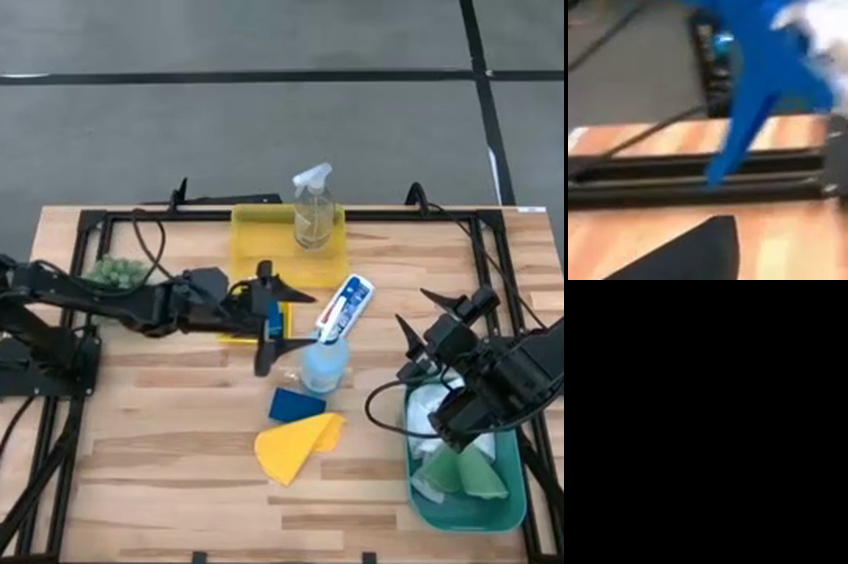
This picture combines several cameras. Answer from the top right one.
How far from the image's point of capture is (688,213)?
58.8 centimetres

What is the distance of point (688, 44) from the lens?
358.7 cm

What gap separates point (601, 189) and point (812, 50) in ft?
1.76

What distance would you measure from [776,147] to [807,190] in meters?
0.11

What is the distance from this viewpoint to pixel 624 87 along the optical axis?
3178 millimetres

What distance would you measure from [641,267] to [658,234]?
1.598 ft

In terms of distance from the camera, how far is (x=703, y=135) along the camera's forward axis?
2.390 feet

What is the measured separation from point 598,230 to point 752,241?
0.16 m

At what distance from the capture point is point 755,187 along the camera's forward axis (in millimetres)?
578

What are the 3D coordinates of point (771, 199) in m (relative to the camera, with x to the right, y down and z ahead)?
(0.064, 0.061, 0.573)

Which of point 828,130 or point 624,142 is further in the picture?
point 624,142

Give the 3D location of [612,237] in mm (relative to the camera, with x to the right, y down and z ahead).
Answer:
(-87, 94, 580)

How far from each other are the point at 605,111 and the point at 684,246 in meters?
2.90

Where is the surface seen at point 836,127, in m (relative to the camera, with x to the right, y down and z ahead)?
(0.145, -0.015, 0.625)

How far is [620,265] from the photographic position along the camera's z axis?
540 millimetres

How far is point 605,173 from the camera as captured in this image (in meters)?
0.66

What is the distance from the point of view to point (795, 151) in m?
0.61

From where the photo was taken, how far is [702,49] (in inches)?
95.16

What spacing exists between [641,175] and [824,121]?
223 millimetres
